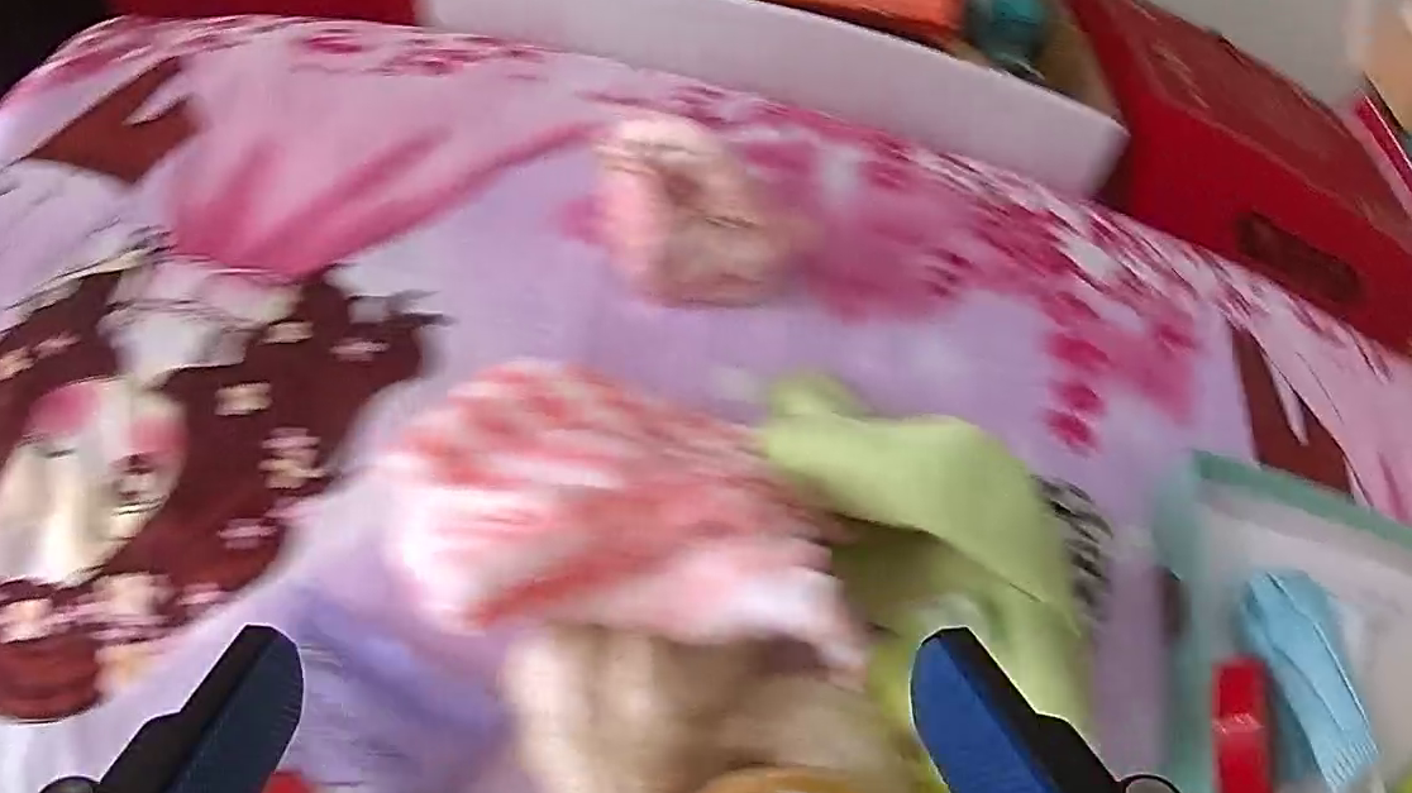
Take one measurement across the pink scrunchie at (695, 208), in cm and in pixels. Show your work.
Real span ≈ 5.7 cm
Edges: (627, 276), (742, 159)
Span in the image = √((742 - 627)² + (276 - 159)²) = 164 px
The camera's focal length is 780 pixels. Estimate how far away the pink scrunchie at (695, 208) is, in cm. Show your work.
Depth = focal length · real span / span in the image = 780 · 5.7 / 164 = 27.1 cm
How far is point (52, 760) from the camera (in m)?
0.167
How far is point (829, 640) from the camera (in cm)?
14.9
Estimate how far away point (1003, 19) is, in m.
0.471
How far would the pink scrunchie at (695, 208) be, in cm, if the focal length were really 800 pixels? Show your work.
Depth = focal length · real span / span in the image = 800 · 5.7 / 164 = 27.8 cm
